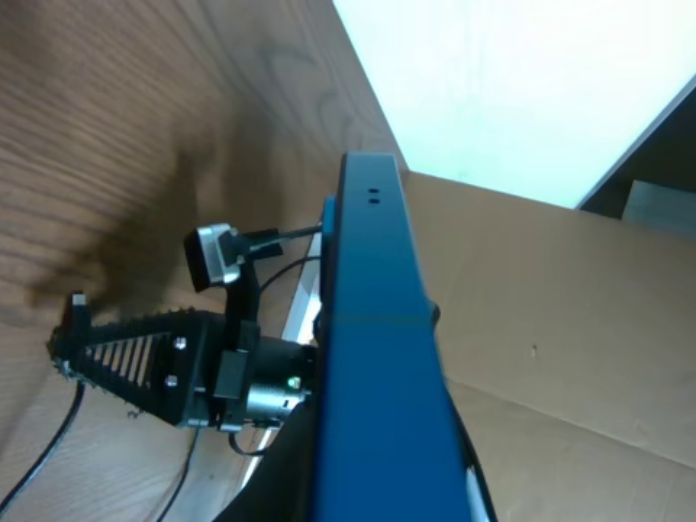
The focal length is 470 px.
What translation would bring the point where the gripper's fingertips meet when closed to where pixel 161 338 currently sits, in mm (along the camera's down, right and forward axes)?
(13, -111, 187)

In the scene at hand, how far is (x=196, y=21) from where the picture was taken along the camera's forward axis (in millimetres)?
320

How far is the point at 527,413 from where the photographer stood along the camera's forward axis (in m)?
0.931

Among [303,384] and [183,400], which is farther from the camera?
[303,384]

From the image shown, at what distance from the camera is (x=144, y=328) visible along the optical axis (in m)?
0.269

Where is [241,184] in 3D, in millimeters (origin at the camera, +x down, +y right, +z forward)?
(-70, -98, 435)

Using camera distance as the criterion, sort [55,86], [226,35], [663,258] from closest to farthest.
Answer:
[55,86] < [226,35] < [663,258]

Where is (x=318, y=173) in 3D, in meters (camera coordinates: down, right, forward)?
(-0.111, -0.038, 0.597)

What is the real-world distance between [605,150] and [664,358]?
0.467 meters

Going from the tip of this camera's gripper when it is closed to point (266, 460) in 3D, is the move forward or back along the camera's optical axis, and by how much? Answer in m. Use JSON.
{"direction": "back", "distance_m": 0.025}

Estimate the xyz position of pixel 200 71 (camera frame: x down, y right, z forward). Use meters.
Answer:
(-0.136, -0.106, 0.339)

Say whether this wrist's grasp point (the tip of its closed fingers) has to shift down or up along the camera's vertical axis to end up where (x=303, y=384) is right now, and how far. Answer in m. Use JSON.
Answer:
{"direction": "down", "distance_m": 0.051}

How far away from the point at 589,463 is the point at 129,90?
0.979m

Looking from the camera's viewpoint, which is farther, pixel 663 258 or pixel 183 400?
pixel 663 258

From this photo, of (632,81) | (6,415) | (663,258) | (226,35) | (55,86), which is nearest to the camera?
(55,86)

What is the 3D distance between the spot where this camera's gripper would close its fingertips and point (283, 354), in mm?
235

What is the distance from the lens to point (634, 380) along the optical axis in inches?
34.60

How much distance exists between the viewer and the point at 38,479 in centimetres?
31.0

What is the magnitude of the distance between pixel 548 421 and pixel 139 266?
33.57 inches

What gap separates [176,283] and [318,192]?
273 mm

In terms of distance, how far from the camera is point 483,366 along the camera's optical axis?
0.965 meters

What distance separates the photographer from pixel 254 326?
0.292m

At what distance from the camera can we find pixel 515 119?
644mm

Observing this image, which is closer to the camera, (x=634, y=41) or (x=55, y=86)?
(x=55, y=86)

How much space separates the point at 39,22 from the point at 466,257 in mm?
884

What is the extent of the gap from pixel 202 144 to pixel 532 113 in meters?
0.440

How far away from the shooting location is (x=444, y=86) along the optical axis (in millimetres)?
614
